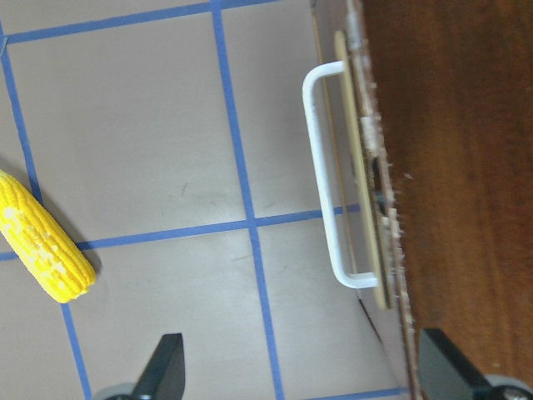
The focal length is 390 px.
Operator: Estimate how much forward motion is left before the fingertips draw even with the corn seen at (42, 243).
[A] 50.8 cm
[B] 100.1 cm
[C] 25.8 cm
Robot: [C]
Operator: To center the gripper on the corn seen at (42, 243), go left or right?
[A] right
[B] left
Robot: [B]
